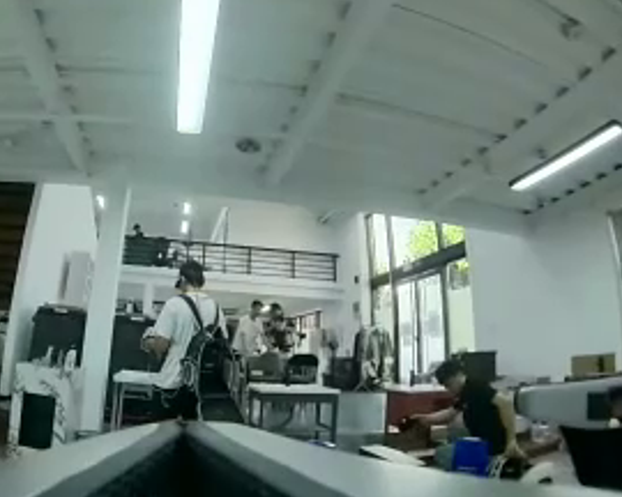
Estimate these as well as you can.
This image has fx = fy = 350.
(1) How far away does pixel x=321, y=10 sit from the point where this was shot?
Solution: 1.96 m
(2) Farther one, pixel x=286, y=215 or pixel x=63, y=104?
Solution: pixel x=286, y=215
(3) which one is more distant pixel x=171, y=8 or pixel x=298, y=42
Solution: pixel x=298, y=42
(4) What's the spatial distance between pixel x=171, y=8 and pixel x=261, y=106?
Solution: 1.16 m
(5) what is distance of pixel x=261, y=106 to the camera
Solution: 2.81 m
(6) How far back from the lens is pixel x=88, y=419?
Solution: 2.51 m
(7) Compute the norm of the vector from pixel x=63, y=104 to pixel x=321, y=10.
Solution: 2.09 m
